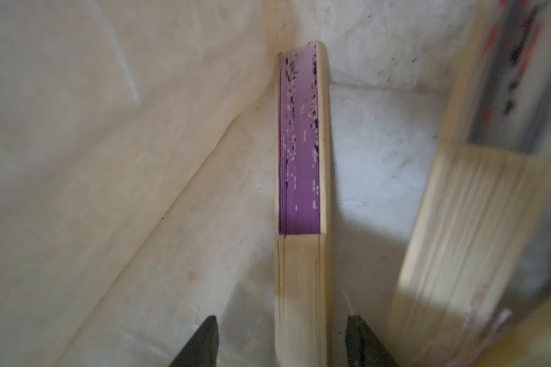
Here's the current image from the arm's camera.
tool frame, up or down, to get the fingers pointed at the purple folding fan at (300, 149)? The gripper should go up.
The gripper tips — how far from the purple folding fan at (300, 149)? Something like 8.2 cm.
